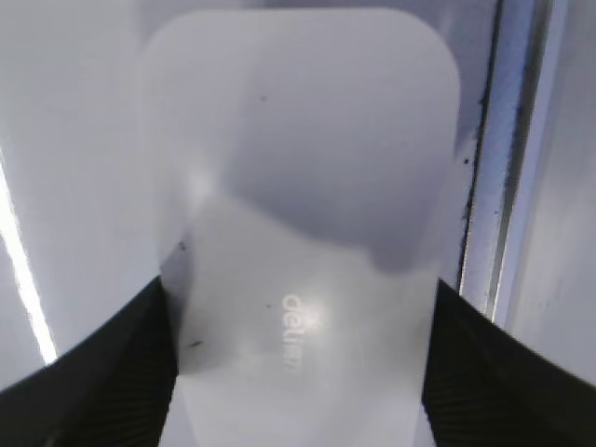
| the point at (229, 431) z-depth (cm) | 12.1 |
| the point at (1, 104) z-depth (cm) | 13.0 |
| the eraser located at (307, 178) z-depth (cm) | 9.1 |
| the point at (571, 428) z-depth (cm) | 5.9 |
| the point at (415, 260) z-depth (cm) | 9.8 |
